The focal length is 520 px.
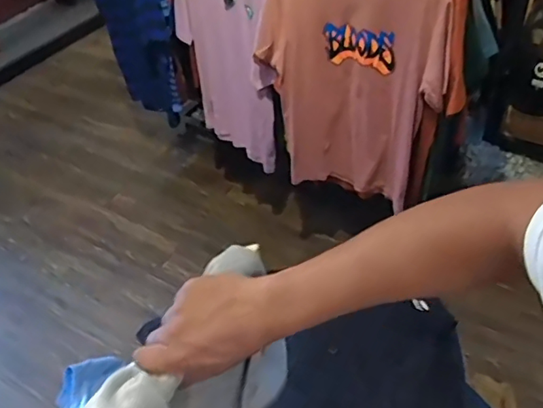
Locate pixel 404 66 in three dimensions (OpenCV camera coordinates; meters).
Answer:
(0.327, -0.337, 1.266)

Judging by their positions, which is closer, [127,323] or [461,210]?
[461,210]

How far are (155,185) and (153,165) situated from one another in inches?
5.46

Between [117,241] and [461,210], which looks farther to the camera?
[117,241]

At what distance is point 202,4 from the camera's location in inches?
66.07

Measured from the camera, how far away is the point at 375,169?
5.052 ft

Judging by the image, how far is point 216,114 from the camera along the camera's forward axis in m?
1.88

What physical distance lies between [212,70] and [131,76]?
494 millimetres

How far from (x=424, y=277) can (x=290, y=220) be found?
171.8cm

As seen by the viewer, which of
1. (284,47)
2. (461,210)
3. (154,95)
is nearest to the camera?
(461,210)

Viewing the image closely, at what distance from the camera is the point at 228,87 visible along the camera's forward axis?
173.0 centimetres

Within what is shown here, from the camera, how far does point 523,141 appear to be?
2094 millimetres

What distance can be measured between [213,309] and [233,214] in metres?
1.68

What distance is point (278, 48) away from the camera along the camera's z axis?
1402 millimetres

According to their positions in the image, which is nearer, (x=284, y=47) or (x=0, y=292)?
(x=284, y=47)

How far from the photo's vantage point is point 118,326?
1.87 metres

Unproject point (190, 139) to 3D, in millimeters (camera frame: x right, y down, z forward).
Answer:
(-398, -322, 2601)

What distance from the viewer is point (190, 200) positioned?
2235mm

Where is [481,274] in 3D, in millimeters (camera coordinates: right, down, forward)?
(174, 58, 431)

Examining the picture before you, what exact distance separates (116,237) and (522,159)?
5.531ft

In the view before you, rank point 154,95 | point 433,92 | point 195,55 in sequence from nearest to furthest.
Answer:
1. point 433,92
2. point 195,55
3. point 154,95

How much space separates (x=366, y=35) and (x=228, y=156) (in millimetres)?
1206

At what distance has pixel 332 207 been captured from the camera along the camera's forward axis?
1968 millimetres
